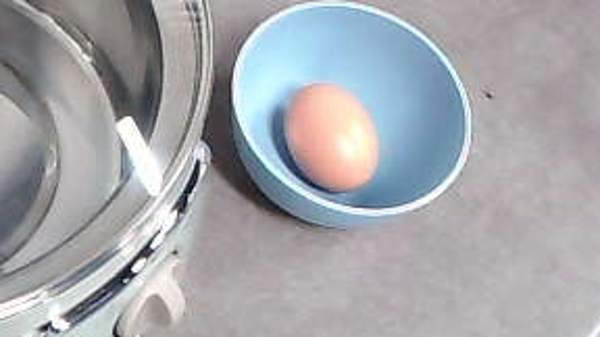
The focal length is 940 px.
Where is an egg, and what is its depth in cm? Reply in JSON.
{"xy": [330, 132], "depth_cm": 46.8}
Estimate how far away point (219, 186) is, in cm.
48.8
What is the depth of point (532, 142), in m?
0.534
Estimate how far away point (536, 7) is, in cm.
57.6
